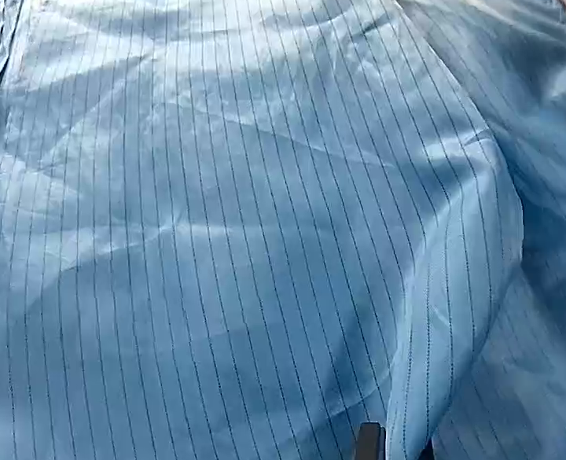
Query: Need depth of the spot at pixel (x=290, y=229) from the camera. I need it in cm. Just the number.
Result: 13.9
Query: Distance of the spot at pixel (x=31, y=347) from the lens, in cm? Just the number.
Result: 11.8
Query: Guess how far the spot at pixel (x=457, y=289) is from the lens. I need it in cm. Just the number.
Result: 11.4
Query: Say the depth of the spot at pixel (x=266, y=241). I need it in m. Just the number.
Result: 0.137
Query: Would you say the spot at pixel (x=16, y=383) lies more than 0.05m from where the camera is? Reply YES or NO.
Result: YES
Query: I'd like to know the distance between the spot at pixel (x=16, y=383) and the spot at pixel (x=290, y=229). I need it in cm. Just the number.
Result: 8.8
